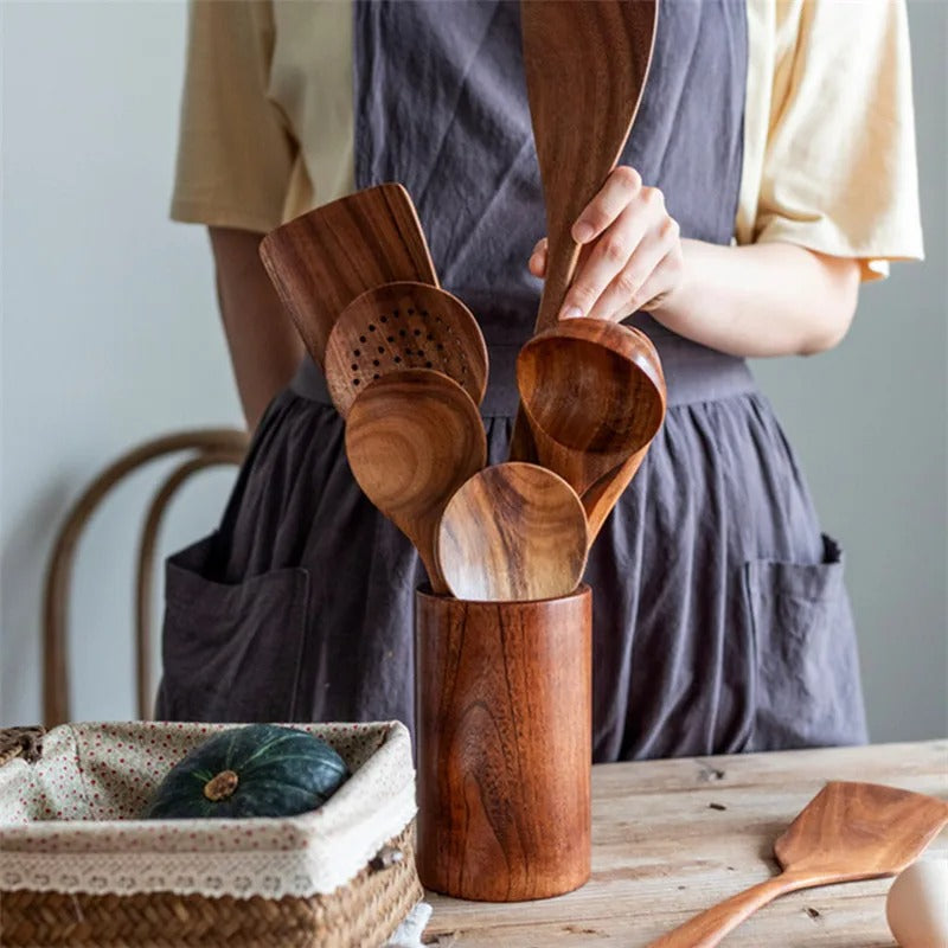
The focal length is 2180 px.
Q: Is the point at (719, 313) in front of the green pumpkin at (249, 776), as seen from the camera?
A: no
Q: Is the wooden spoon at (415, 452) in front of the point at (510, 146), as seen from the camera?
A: yes
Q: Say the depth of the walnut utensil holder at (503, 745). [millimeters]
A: 1281 mm
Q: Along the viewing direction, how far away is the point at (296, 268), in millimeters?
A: 1362 mm
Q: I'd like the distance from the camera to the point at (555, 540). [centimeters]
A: 129.3 cm
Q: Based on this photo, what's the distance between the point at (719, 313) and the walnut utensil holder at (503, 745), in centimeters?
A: 52.8 cm
